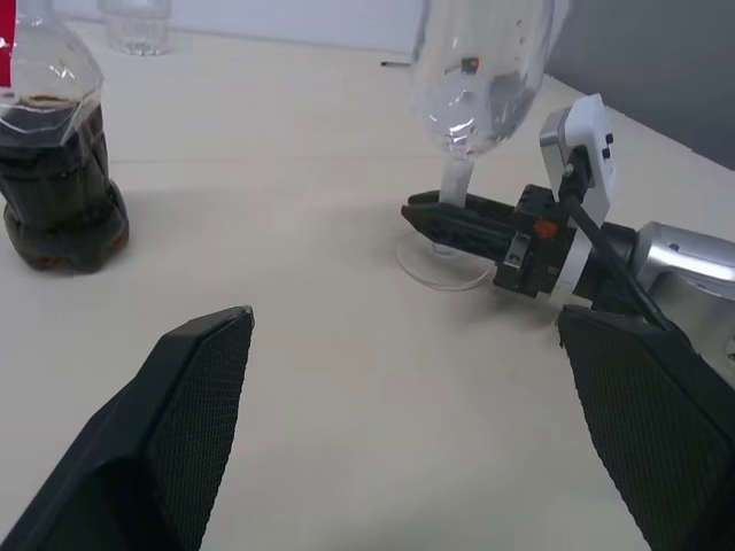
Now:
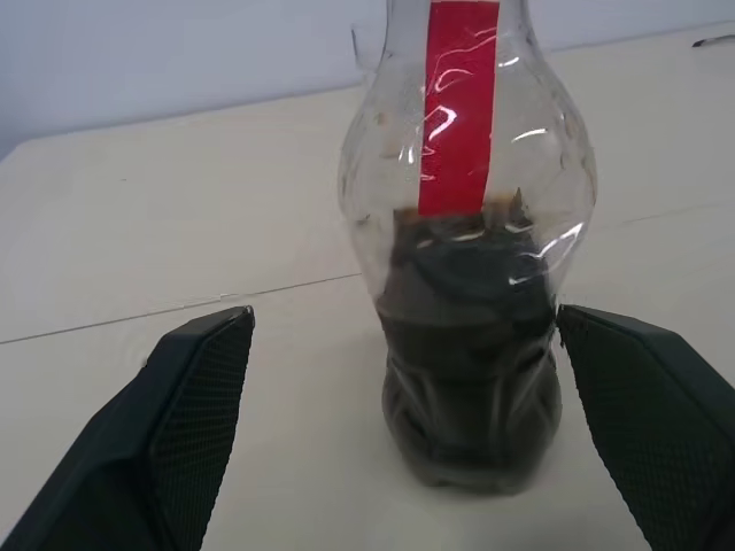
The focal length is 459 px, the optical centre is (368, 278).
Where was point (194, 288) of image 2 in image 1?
out of view
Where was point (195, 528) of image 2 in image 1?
on the gripper
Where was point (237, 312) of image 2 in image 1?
on the gripper
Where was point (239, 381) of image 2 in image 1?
on the gripper
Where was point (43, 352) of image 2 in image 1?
out of view
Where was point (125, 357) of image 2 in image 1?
out of view
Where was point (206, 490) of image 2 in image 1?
on the gripper
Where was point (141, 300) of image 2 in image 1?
out of view
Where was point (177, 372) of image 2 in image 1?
on the gripper
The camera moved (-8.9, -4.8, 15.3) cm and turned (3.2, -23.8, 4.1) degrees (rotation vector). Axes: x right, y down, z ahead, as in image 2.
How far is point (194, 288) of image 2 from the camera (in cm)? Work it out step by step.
Match in image 1: out of view, so can't triangulate
Depth ≈ 24.6 cm
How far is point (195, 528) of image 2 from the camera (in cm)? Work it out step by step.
Match in image 1: it moves with the camera, so can't triangulate
Depth ≈ 6.9 cm
